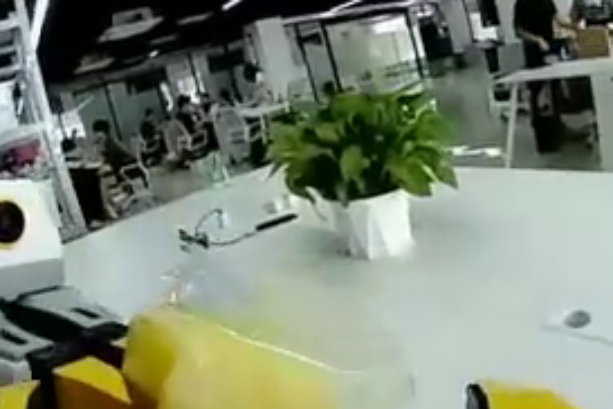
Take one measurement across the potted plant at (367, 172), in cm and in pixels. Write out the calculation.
Actual size ≈ 28.3 cm
Edge pixels: (318, 203), (445, 126)
Size in pixels = √((445 − 318)² + (203 − 126)²) = 149 px
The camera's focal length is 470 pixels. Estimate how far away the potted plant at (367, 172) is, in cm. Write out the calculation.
Depth = focal length × actual size / size in pixels = 470 × 28.3 / 149 = 89.3 cm
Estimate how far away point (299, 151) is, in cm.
86.7
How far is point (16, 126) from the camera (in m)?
2.11
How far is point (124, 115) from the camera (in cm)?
561.0
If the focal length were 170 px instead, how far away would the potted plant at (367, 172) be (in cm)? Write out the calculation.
Depth = focal length × actual size / size in pixels = 170 × 28.3 / 149 = 32.3 cm
